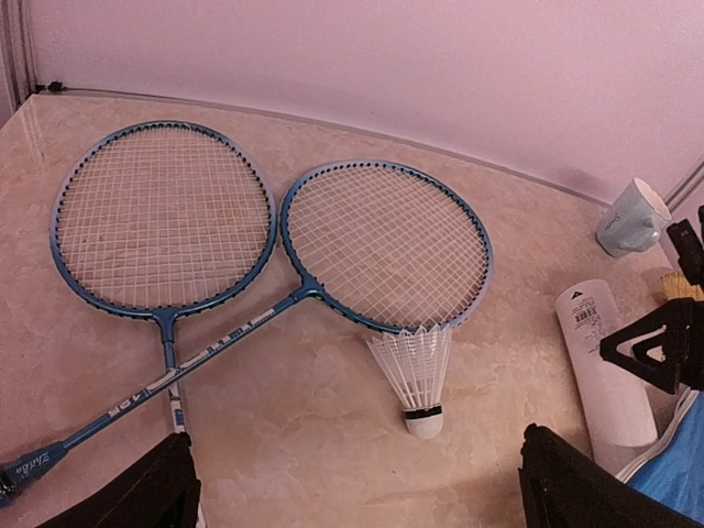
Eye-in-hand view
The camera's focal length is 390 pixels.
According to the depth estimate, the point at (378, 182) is 0.419 metres from the camera.
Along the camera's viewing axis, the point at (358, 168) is 0.423 metres out.
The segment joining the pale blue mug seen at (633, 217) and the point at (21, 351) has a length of 0.692 metres.
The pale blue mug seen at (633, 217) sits 0.450 metres from the camera.
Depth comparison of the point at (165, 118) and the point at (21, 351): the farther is the point at (165, 118).
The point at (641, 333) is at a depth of 0.246 metres.
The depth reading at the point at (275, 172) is 0.381 metres.
